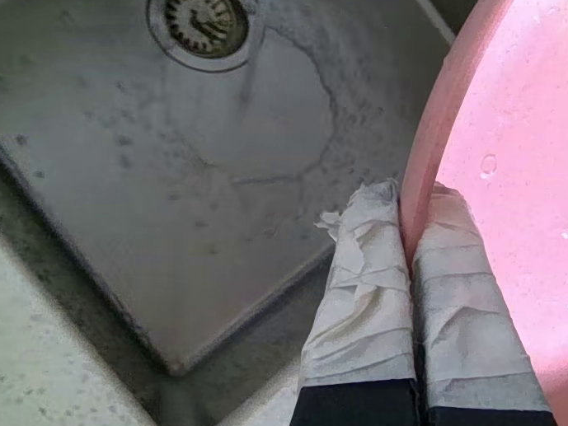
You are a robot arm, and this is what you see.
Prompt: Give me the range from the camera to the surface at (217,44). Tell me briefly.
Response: Somewhere near 58.6 cm.

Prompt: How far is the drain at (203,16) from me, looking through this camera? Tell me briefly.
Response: 58.8 cm.

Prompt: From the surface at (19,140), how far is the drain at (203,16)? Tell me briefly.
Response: About 22.2 cm apart.

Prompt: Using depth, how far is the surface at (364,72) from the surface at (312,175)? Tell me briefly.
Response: About 15.3 cm.

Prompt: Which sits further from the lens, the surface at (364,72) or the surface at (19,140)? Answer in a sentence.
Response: My answer is the surface at (364,72).

